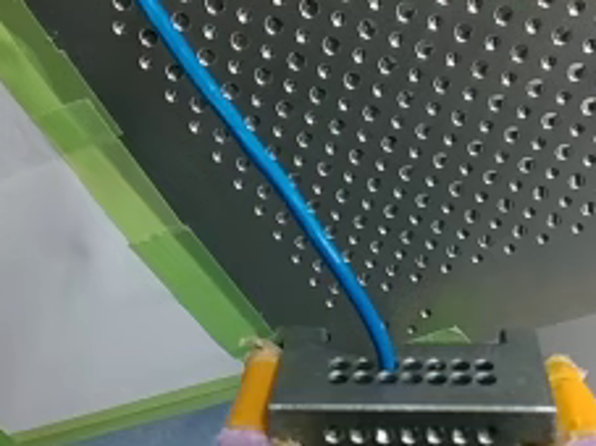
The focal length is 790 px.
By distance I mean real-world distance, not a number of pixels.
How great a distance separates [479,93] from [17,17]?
22.7cm

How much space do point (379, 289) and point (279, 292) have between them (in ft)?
0.21

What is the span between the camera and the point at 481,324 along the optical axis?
481 millimetres

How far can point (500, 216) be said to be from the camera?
426 mm

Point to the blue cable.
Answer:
(263, 163)

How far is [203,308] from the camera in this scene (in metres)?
0.52

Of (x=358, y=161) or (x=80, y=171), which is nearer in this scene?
(x=358, y=161)

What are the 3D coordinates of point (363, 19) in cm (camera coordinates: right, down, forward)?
(3.1, -9.4, 37.1)

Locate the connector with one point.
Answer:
(408,421)

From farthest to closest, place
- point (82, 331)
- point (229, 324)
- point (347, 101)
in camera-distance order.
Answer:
point (82, 331) → point (229, 324) → point (347, 101)

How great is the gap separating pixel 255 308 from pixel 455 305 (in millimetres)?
128

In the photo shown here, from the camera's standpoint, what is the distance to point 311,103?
15.98 inches

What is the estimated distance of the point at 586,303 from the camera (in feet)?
1.49

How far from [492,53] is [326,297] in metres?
0.19

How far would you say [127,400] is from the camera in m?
0.61

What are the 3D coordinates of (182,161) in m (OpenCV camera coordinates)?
(-0.062, -0.033, 0.447)

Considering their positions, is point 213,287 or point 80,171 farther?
point 213,287

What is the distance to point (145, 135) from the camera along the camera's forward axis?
1.446 ft

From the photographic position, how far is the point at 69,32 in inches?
16.16
